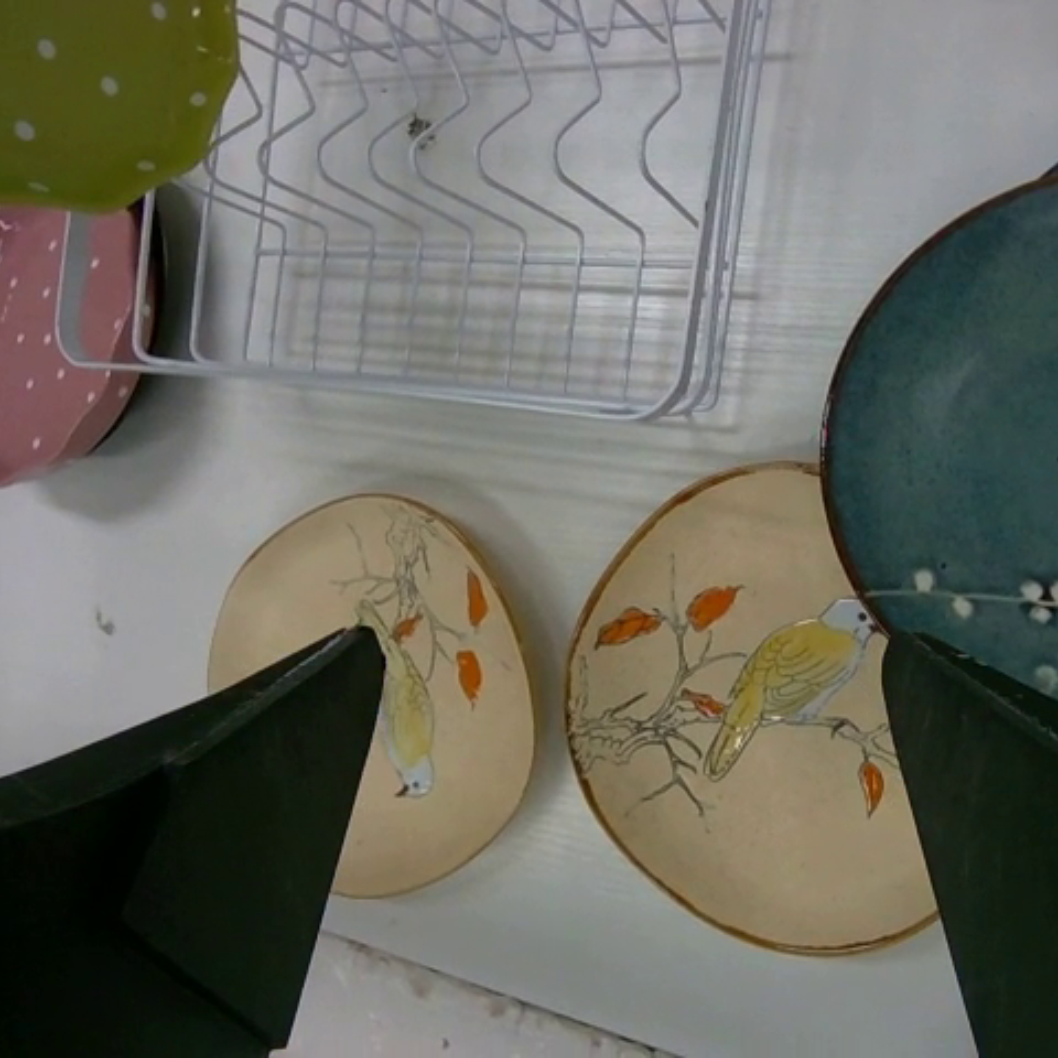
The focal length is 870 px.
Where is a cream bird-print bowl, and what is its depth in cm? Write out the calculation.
Position in the image: (730, 739)
Opposite edges: (687, 490), (775, 947)
Size in the image = sqrt((775 - 687)^2 + (947 - 490)^2) = 465 px
Actual size ≈ 19.5 cm
Distance from the camera = focal length * actual size / size in the image = 870 * 19.5 / 465 = 36.5 cm
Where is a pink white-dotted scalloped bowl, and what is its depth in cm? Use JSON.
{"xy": [14, 413], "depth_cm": 52.3}
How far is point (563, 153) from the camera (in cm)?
43.1
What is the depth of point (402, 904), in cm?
45.3
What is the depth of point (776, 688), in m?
0.375
